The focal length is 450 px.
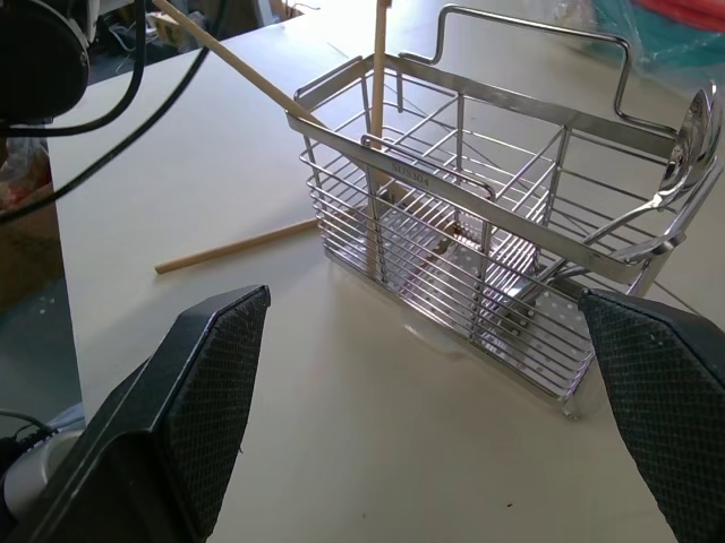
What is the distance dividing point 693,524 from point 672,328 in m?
0.03

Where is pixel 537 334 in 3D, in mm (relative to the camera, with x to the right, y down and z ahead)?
(117, 41, 288)

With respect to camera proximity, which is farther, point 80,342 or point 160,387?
point 80,342

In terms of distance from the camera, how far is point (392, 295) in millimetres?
337

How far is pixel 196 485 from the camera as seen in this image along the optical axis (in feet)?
0.21

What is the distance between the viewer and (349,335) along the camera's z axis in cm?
32.3

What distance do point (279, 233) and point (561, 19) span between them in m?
0.43

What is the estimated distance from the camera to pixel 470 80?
0.830 feet

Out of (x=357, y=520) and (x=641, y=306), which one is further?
(x=357, y=520)

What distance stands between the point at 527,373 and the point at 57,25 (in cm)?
31.4

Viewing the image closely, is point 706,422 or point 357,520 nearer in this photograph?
point 706,422

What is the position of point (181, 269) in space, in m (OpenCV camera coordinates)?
(-0.152, -0.001, 0.387)

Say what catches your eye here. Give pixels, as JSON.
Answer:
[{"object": "metal spoon", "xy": [679, 154]}]

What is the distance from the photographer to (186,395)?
0.06 metres

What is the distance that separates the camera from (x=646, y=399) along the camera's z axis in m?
0.07

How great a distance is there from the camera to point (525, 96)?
0.23 metres

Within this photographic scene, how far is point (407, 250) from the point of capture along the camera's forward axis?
32.9cm

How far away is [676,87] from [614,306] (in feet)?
1.64
